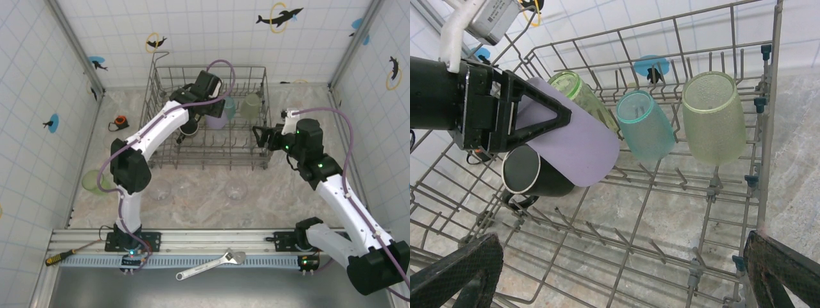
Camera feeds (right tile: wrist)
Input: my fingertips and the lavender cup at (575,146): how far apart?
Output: 19.4 centimeters in a straight line.
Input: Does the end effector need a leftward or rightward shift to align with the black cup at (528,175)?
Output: Looks like left.
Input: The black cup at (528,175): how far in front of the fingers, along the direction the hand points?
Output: About 24.5 centimeters along the axis.
